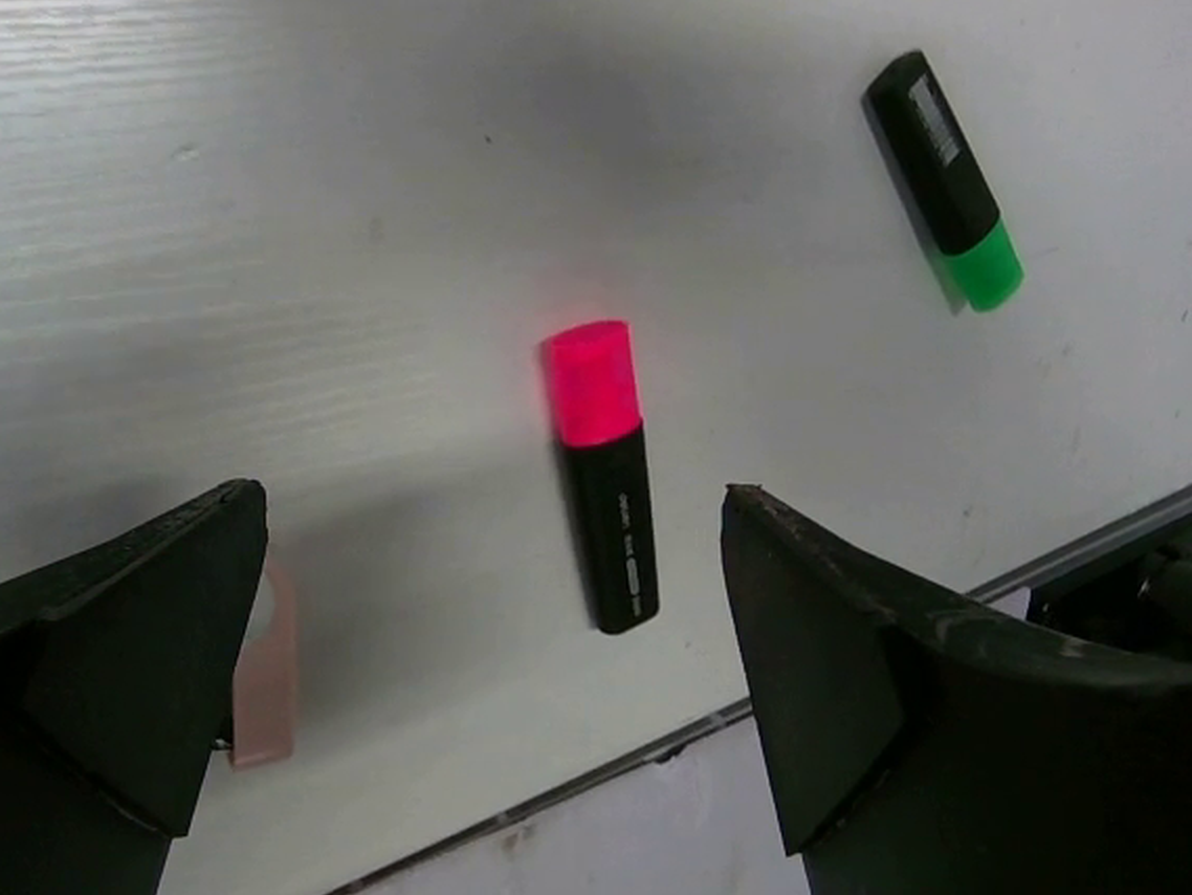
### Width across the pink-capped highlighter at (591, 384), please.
24 millimeters

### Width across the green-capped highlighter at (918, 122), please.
25 millimeters

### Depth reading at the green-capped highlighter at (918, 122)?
279 millimeters

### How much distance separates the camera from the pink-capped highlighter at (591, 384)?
242 millimeters

